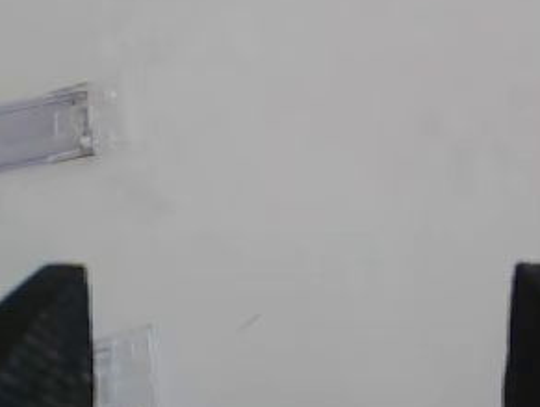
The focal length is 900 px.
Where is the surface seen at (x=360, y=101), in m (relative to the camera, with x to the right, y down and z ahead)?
(0.040, -0.045, 0.398)

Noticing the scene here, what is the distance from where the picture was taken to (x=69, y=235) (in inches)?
14.59

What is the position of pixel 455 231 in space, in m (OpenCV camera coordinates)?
(0.074, 0.011, 0.359)

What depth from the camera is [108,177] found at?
0.385 meters

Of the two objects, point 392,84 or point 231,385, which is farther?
point 392,84

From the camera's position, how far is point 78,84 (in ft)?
1.359

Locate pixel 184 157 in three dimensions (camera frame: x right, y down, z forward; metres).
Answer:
(-0.036, -0.020, 0.388)

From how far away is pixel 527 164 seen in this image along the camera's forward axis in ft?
1.224

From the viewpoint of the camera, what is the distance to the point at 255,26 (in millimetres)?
426

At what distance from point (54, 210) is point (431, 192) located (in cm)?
15.5

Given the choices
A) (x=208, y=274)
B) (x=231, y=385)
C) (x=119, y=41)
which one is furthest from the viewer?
(x=119, y=41)

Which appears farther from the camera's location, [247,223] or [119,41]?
[119,41]

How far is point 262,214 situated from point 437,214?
0.231 ft

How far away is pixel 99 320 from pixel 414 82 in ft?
0.559

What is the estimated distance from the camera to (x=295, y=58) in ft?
1.360

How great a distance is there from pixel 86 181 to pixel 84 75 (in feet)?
0.196

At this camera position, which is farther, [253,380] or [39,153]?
[39,153]

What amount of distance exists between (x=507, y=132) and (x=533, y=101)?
0.022 m

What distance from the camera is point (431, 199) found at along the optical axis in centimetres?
36.7

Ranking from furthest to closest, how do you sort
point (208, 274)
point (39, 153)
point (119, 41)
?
point (119, 41) → point (39, 153) → point (208, 274)

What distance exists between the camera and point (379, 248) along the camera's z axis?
357mm

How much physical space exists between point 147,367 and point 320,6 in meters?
0.193

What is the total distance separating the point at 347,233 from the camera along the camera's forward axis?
36.2 centimetres
